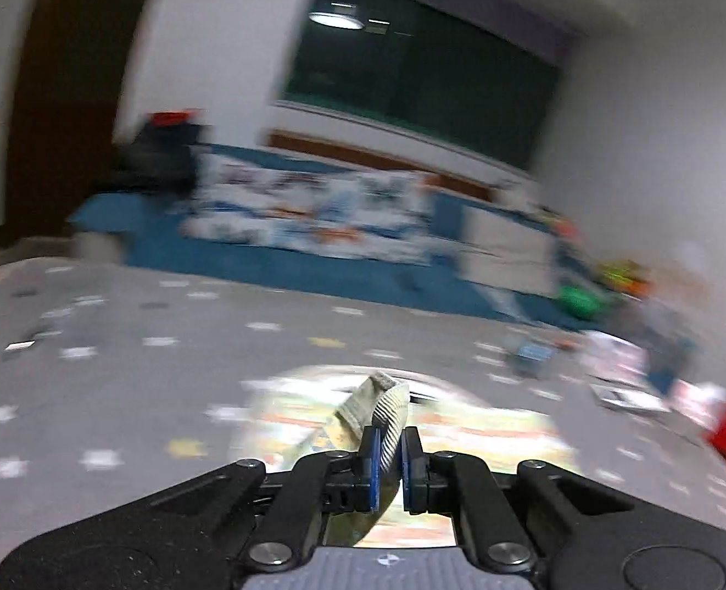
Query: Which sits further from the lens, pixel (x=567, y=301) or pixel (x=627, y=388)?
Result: pixel (x=567, y=301)
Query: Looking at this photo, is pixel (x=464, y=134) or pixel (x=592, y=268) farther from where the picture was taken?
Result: pixel (x=464, y=134)
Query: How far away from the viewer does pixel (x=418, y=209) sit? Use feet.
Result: 6.7 feet
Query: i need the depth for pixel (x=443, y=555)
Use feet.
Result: 0.2 feet
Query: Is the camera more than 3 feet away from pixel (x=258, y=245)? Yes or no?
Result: yes
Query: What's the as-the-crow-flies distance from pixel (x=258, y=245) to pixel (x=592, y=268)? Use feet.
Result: 6.3 feet
